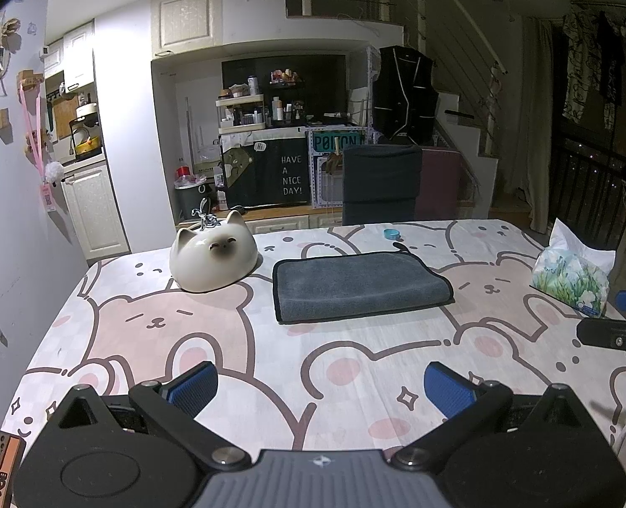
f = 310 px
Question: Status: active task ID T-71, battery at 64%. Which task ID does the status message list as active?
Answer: T-71

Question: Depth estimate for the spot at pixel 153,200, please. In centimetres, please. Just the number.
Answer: 206.5

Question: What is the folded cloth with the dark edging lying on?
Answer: The bear-patterned tablecloth

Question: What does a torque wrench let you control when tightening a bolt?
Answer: How much torque is applied

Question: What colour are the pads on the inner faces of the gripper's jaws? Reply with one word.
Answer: Blue

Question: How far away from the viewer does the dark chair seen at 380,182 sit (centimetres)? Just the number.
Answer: 137.3

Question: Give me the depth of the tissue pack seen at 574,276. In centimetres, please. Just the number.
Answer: 45.2

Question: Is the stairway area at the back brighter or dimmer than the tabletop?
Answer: Dimmer than the tabletop

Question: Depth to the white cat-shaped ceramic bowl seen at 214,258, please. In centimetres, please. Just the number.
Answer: 54.5

